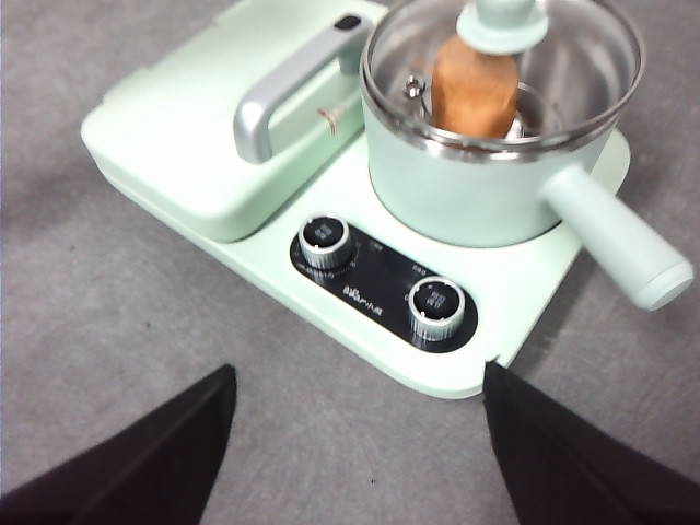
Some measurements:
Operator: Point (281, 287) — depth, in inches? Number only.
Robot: 13
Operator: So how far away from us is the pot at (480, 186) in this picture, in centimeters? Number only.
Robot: 28
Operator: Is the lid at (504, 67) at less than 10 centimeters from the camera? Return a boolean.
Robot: false
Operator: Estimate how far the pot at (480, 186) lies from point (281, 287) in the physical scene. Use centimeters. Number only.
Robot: 14
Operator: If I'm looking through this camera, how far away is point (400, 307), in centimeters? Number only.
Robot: 30
